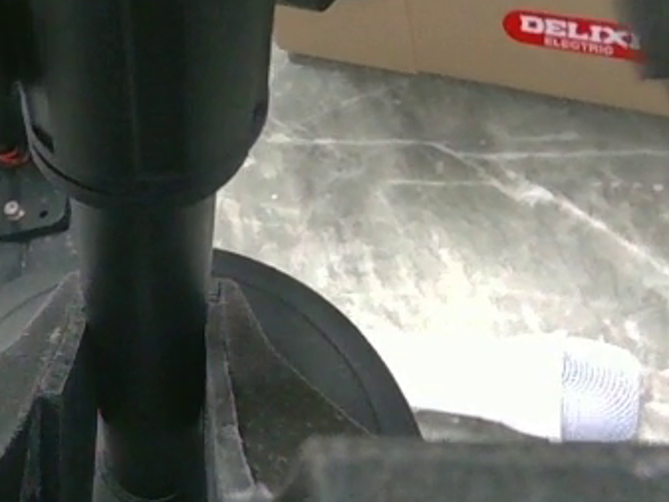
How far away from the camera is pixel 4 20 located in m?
0.07

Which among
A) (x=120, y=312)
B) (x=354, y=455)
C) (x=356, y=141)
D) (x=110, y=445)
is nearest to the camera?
(x=354, y=455)

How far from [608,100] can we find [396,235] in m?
0.14

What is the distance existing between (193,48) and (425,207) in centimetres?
43.3

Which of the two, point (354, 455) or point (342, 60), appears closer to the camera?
point (354, 455)

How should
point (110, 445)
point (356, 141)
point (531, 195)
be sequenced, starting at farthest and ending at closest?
point (356, 141) → point (531, 195) → point (110, 445)

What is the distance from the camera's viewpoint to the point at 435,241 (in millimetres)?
493

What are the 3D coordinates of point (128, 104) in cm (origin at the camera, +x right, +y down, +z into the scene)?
(-2.0, -1.4, 7.9)

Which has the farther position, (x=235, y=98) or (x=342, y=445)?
(x=235, y=98)

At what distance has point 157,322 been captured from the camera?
11.0 cm

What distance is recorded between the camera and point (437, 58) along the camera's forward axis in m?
0.53

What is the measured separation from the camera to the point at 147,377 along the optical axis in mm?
96

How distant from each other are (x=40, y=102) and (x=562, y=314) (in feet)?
1.32

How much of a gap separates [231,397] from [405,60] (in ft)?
1.55

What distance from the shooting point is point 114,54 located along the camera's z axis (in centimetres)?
7.4

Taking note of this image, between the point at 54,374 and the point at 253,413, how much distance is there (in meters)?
0.03

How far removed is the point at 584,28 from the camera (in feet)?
1.51

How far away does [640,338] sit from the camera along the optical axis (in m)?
0.44

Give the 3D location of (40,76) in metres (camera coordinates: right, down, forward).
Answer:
(-0.028, -0.016, 0.078)

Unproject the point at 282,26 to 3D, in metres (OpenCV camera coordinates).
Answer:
(-0.034, -0.147, 0.558)

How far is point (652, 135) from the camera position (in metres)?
0.51

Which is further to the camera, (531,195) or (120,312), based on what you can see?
(531,195)

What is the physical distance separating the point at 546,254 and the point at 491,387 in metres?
0.10
